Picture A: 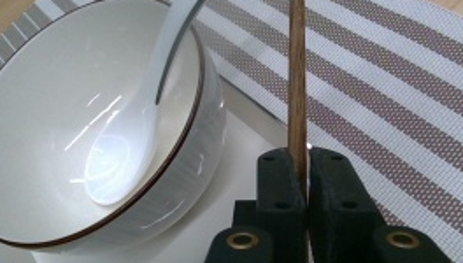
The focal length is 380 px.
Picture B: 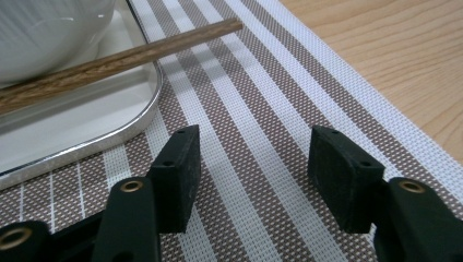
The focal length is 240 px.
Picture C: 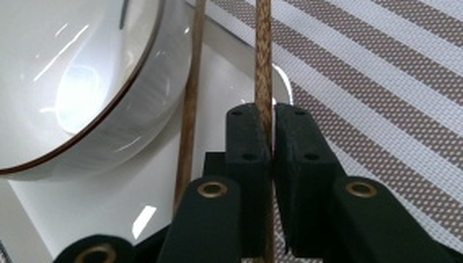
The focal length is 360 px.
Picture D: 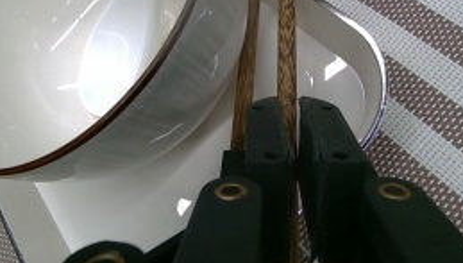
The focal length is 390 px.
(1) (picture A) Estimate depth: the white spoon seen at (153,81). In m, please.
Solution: approx. 0.170 meters
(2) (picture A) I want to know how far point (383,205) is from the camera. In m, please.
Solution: approx. 0.164 meters
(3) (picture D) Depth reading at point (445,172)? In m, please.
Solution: approx. 0.121 meters
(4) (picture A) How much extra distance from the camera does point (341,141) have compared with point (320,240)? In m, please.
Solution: approx. 0.103 meters
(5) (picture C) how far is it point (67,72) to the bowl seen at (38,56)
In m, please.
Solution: approx. 0.016 meters
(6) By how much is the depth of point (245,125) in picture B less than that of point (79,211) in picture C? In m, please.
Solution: 0.059 meters
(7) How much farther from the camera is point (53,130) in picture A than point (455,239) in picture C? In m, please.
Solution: 0.065 meters
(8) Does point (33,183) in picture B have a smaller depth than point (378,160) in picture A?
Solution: yes
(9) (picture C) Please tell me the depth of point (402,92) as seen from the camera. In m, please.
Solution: approx. 0.156 meters
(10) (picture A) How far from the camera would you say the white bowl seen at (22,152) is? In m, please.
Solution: approx. 0.186 meters
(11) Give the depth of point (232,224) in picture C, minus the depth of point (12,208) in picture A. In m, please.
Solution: -0.102 meters
